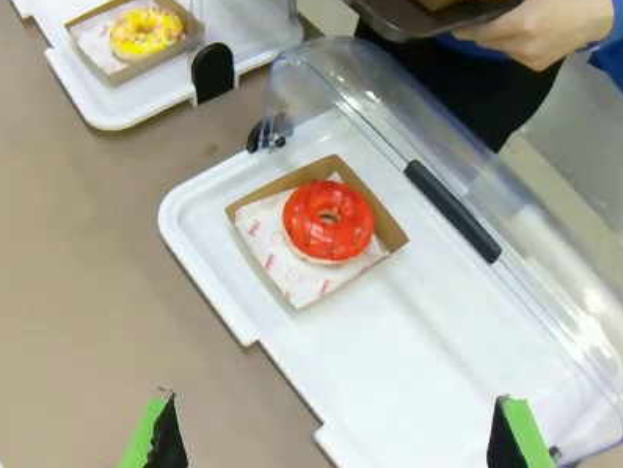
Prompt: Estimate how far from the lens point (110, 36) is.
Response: It's 67 cm away.

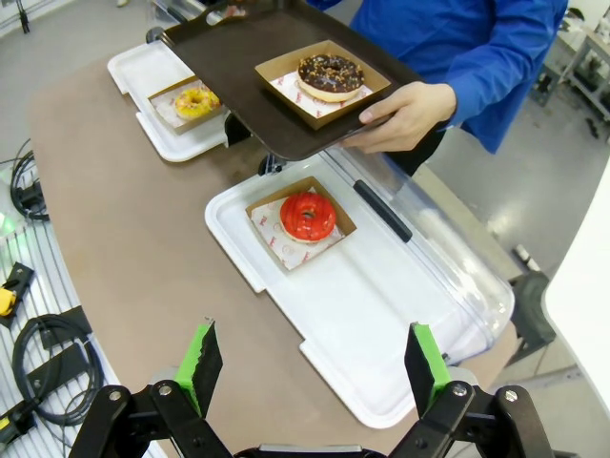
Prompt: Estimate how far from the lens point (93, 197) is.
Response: It's 56 cm away.

